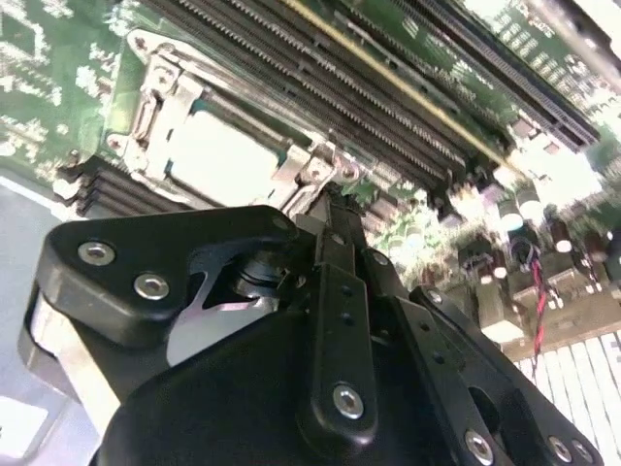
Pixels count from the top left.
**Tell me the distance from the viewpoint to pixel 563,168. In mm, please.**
Approximately 145 mm

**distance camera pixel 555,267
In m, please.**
Approximately 0.170 m

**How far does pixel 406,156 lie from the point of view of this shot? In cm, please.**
Approximately 15.4 cm

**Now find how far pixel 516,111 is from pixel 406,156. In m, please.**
Approximately 0.041 m

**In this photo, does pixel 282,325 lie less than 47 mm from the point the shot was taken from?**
No

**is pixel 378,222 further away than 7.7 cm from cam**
Yes

